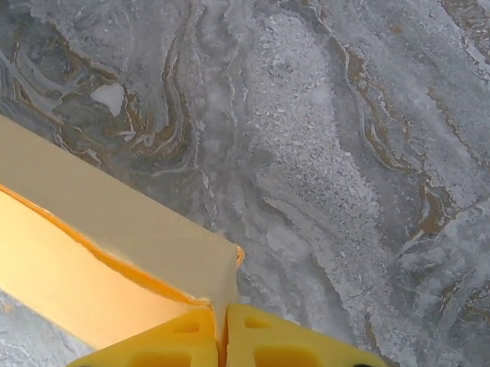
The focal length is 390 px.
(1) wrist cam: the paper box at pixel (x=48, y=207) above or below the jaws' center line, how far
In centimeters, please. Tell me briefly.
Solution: 2.3 centimetres up in the wrist view.
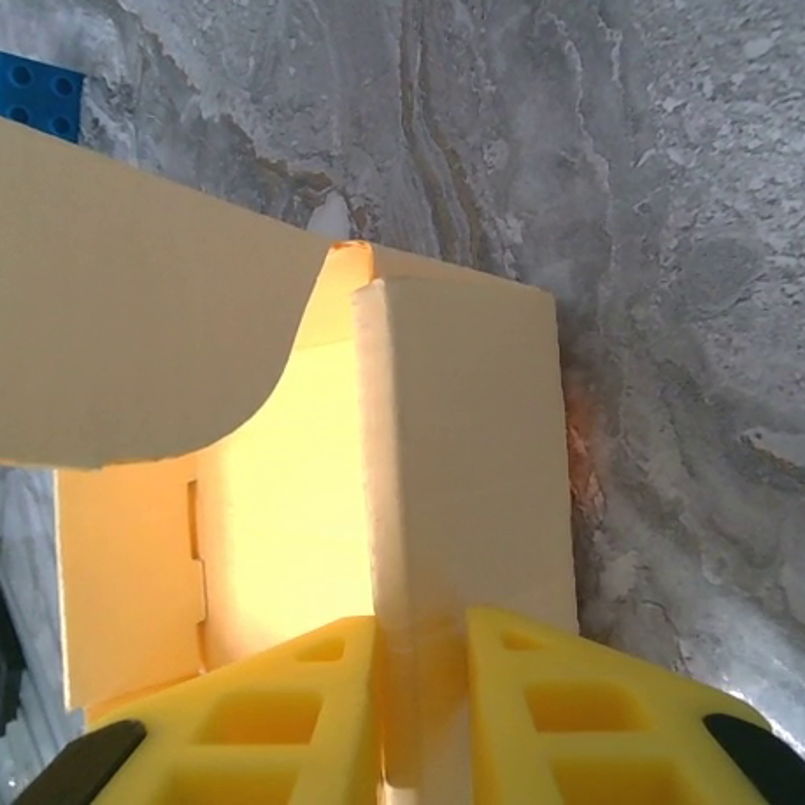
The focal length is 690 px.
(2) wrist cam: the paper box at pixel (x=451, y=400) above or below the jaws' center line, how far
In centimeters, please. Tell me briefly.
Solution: 2.9 centimetres up in the wrist view.
